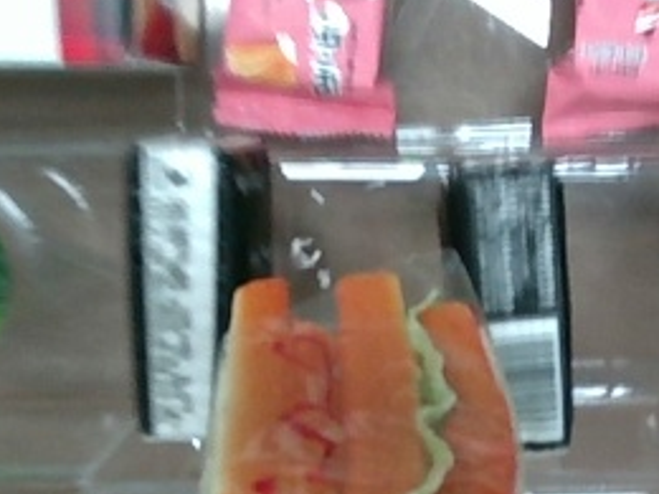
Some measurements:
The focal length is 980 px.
the spot at 166,252 distance from viewpoint: 244 millimetres
farther of the spot at 579,279 and the spot at 622,13: The spot at 579,279
camera range to the spot at 214,241: 243 millimetres
